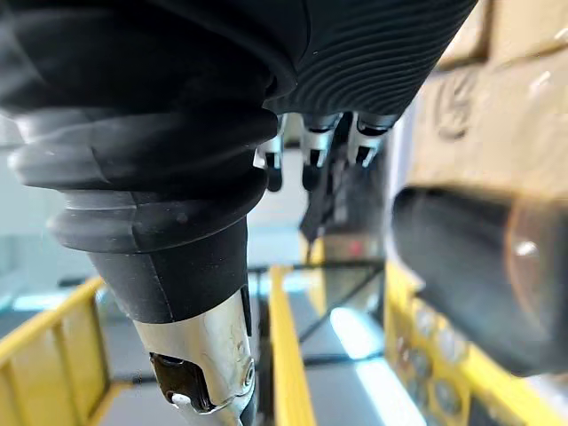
camera-to-pixel x=185, y=58 distance (mm): 45
3D distance between pixel x=319, y=40 and pixel x=281, y=101 (mm): 24
pixel x=281, y=101-pixel x=319, y=40 closer to camera: pixel x=319, y=40
pixel x=230, y=310 z distance from camera (mm): 79
pixel x=116, y=201 depth (from camera) (mm): 55
pixel x=230, y=310 distance from pixel x=126, y=146 (mm): 52
nearer of pixel x=126, y=146 and pixel x=449, y=38: pixel x=126, y=146
